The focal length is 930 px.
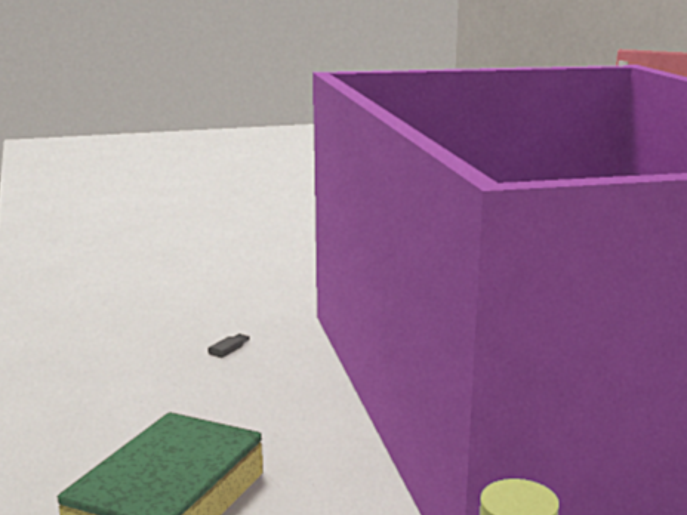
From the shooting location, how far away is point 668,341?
461mm

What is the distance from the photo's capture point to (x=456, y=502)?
0.479m

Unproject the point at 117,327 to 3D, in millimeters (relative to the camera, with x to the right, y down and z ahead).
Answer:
(-200, 63, 831)

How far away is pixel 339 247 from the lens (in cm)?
72.6

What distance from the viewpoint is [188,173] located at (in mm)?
1381

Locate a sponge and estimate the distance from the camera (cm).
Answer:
(162, 489), 52.6 cm

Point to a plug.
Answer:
(227, 345)

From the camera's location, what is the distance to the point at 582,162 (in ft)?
2.789

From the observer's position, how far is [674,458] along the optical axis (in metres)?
0.486

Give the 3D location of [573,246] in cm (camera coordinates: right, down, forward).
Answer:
(10.8, -0.5, 43.1)

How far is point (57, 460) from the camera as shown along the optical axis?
24.25 inches

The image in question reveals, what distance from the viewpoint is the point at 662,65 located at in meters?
2.566
